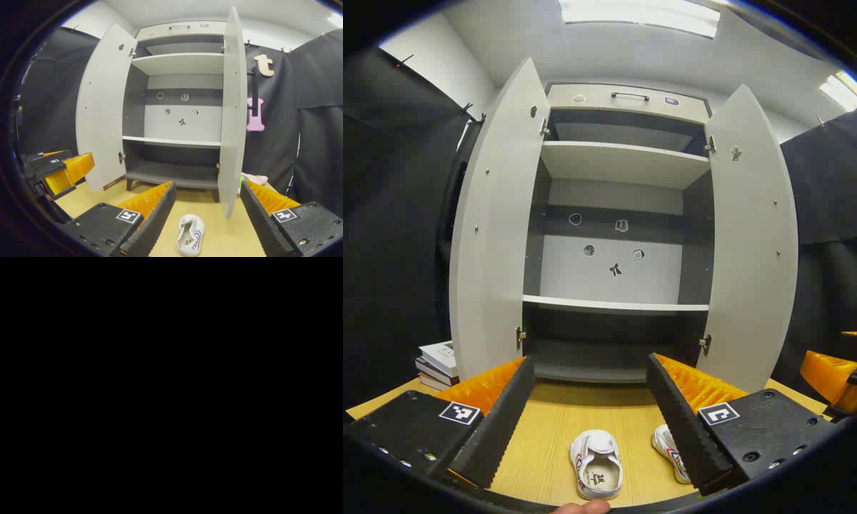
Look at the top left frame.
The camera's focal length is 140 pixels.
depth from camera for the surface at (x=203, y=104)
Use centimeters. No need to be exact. About 82 centimeters.
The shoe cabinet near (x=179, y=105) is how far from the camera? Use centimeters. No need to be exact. About 86 centimeters.
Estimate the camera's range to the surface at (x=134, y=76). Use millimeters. About 676 millimeters.
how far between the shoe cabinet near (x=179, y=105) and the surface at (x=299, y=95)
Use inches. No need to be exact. About 42 inches.
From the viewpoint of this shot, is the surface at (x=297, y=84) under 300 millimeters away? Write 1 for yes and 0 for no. 0
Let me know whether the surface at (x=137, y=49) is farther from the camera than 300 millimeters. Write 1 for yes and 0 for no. 1
